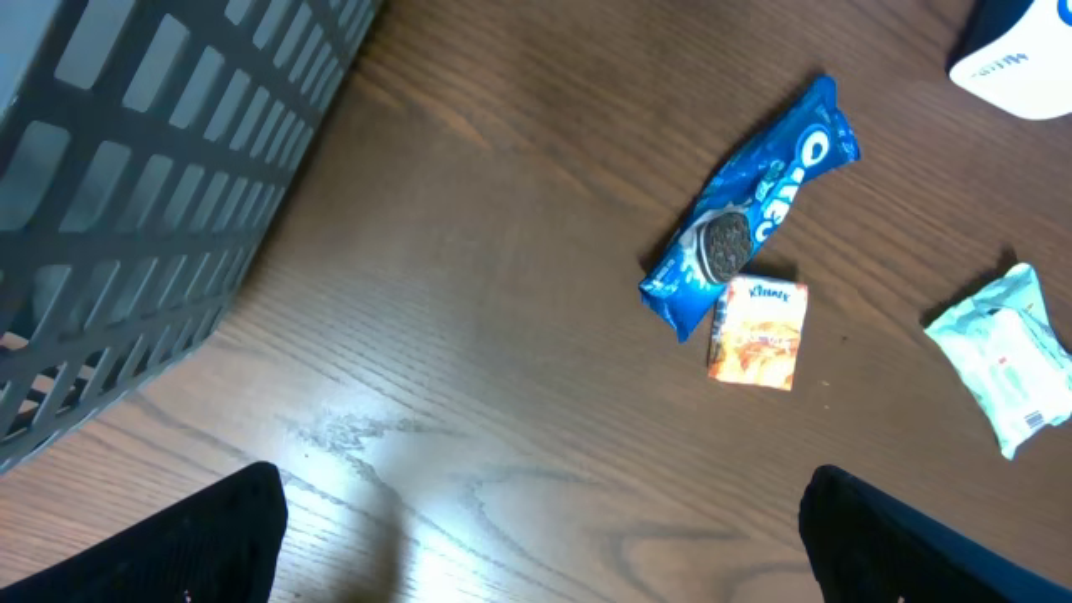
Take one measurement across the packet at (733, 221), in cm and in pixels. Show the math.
Real size ~ 17.6 cm
Opposite edges: (652, 308), (838, 112)
Size in pixels = sqrt((838 - 652)**2 + (308 - 112)**2) = 270 px
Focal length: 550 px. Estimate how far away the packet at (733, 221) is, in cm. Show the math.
Distance = focal length * real size / size in pixels = 550 * 17.6 / 270 = 35.9 cm
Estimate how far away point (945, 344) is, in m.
0.403
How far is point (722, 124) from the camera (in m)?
0.374
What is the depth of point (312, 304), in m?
0.353
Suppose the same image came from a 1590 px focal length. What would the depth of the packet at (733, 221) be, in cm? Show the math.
Distance = focal length * real size / size in pixels = 1590 * 17.6 / 270 = 103.6 cm
